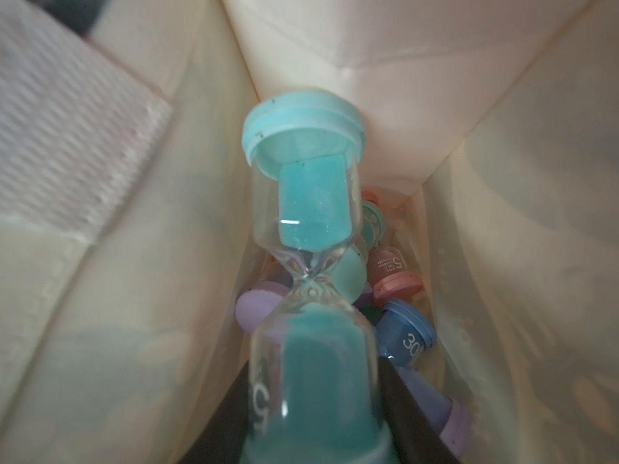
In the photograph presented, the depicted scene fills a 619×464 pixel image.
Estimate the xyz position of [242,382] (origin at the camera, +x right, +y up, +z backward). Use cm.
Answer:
(-2.0, -4.3, -8.1)

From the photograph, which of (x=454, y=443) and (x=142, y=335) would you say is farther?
(x=454, y=443)

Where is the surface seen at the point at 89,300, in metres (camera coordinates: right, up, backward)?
(-0.054, -0.016, -0.066)

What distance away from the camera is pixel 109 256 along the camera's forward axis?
0.216 feet

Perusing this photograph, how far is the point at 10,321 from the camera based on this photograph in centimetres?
5.6

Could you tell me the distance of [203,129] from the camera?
79 millimetres

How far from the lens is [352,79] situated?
74mm

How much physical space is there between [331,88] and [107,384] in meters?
0.107

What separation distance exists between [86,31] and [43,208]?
34 millimetres

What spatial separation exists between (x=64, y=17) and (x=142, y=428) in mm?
117

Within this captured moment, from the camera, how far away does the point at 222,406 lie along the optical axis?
2.83 inches

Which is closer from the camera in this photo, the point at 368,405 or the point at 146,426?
the point at 368,405

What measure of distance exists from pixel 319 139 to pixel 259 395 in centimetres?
6.4

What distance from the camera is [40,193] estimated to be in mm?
53

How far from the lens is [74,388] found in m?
0.071

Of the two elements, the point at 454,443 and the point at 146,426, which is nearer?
the point at 146,426

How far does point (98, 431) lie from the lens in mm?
83
